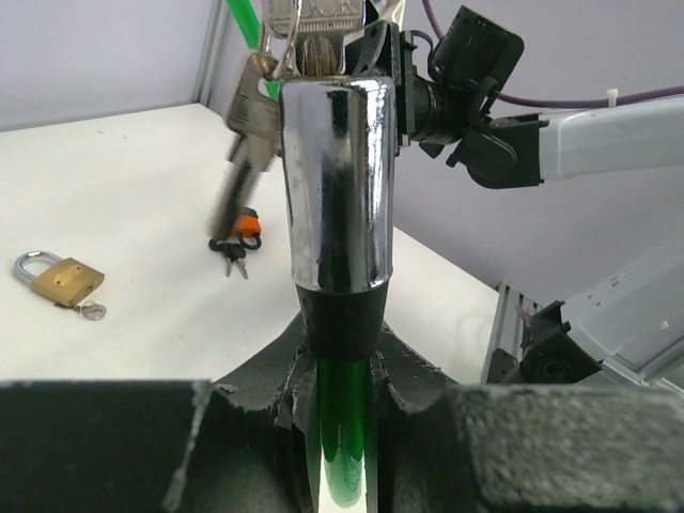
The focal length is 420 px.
> nearer the camera? pixel (377, 265) or pixel (635, 71)
pixel (377, 265)
> What's the camera's distance to pixel (281, 382), in inches?
3.1 in
> Of pixel (423, 370) and pixel (254, 345), which has the smaller depth?
pixel (423, 370)
> Quick one: depth of pixel (360, 401), in inches?
3.9 in
